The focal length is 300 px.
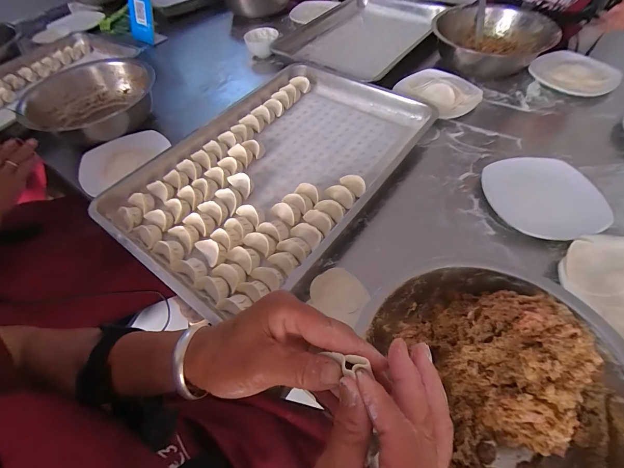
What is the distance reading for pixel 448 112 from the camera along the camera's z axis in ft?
2.172

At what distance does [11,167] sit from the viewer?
1.754ft

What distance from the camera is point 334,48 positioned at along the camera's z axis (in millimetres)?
930

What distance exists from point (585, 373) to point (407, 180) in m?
0.393

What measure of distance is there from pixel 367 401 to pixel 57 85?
99.9cm

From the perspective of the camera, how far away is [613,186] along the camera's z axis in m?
0.538

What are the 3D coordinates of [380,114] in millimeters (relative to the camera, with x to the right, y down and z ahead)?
(159, -276, 691)

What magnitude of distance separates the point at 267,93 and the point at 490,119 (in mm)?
532

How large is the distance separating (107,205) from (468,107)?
77.8 centimetres

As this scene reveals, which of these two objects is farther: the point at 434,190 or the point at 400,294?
the point at 434,190

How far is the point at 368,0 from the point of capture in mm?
1001

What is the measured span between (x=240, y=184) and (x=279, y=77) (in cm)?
37.8

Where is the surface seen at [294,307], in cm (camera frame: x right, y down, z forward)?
(-1.3, 5.2, 21.1)

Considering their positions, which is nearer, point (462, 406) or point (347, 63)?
point (462, 406)

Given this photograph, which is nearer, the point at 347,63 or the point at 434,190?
the point at 434,190

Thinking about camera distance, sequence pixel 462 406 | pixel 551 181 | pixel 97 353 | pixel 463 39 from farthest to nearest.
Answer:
1. pixel 463 39
2. pixel 551 181
3. pixel 462 406
4. pixel 97 353

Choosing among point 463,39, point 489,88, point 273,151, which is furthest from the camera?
point 463,39

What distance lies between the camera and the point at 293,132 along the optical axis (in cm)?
68.9

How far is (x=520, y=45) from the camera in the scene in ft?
2.535

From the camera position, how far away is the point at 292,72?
767 mm

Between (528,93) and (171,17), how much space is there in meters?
1.284

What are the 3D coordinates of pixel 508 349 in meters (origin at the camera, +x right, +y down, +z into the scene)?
(0.205, 0.120, 0.311)

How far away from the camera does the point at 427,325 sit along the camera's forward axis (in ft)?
1.271
